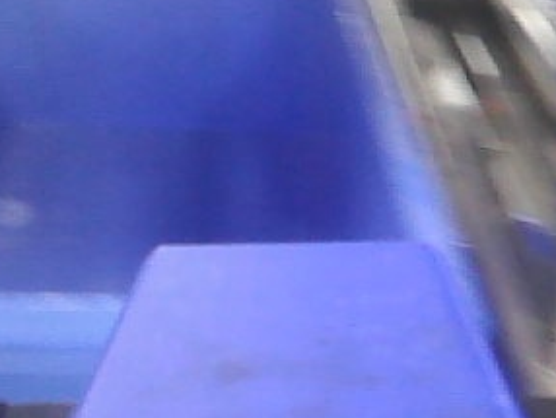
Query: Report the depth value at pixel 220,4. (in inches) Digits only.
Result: 31.0
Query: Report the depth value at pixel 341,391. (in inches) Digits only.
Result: 3.3
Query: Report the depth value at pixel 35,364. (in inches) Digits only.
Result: 14.9
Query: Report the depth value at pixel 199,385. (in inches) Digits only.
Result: 3.4
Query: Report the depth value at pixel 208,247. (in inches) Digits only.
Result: 4.5
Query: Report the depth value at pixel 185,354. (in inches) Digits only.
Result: 3.6
